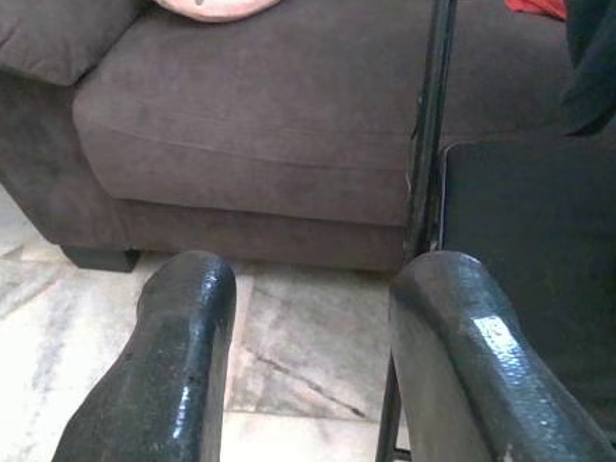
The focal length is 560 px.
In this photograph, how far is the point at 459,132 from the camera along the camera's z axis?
2.156 ft

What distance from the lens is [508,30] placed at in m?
0.70

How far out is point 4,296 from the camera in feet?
3.21

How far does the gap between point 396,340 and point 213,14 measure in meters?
0.70

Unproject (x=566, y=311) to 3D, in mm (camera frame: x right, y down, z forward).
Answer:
(201, 63, 450)

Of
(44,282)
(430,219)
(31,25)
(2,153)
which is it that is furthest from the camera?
(44,282)

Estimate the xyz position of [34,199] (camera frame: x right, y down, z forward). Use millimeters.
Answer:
(-436, -50, 876)

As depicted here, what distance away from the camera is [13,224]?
111.4 centimetres

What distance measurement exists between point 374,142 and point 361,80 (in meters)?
0.07

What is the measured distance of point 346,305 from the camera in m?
0.94

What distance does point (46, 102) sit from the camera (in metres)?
0.74

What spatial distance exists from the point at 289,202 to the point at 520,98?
1.002 feet

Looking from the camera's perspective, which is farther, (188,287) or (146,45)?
(146,45)

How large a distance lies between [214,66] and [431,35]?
30.2 centimetres

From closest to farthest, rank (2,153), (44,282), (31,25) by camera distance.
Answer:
(31,25) → (2,153) → (44,282)

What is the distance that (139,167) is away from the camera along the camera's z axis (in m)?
0.76

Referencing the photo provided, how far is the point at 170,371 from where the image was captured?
0.06 metres

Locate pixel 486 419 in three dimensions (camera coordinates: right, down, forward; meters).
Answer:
(0.020, 0.021, 0.063)

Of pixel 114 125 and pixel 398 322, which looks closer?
pixel 398 322

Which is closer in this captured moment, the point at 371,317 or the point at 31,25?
the point at 31,25

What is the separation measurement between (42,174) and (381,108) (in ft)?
1.68

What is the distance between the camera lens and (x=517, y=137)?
64.4cm

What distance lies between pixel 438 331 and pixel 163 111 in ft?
2.25
